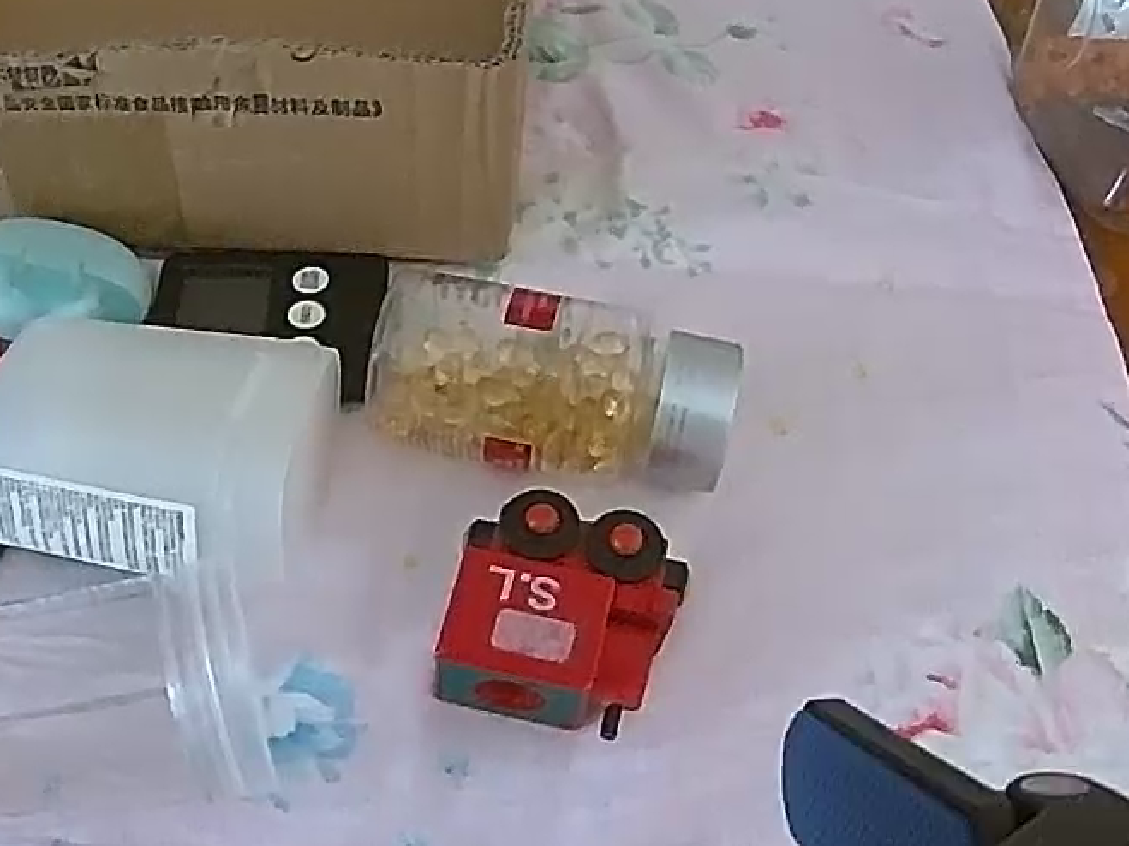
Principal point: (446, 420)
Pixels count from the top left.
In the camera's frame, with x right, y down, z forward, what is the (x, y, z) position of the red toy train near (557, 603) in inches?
(1.5, 1.7, 11.2)
